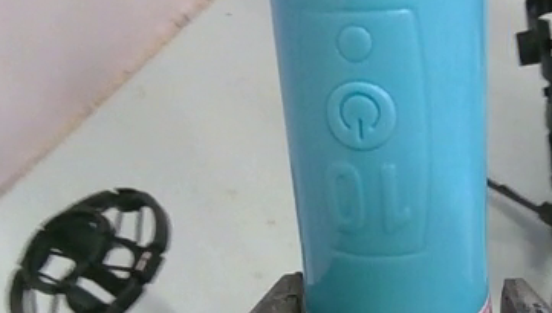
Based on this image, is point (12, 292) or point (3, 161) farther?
point (3, 161)

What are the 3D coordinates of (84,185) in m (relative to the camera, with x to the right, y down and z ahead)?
(-0.174, 0.029, 0.673)

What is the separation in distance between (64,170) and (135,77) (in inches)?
4.55

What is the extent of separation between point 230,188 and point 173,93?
0.136 m

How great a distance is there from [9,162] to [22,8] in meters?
0.158

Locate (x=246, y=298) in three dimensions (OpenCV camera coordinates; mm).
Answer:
(-21, 115, 542)

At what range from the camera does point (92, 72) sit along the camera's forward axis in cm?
72.8

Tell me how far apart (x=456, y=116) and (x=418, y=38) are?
0.045ft

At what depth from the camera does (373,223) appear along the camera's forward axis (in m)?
0.101

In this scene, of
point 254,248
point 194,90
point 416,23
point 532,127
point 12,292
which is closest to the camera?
point 416,23

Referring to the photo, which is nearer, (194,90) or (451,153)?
(451,153)

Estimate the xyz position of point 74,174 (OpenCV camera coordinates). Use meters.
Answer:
(-0.186, 0.019, 0.684)

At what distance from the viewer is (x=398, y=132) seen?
0.096 m

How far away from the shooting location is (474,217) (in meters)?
0.104

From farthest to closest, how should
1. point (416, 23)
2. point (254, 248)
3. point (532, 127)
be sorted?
point (254, 248) > point (532, 127) > point (416, 23)

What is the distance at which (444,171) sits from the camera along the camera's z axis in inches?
3.88

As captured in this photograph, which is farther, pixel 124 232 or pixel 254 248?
pixel 254 248

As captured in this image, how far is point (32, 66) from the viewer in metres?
0.686

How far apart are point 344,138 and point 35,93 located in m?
0.651

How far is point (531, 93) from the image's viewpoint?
0.533 meters

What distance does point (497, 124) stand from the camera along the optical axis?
1.744 ft

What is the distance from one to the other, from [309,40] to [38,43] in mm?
628

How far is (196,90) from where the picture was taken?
0.679 m
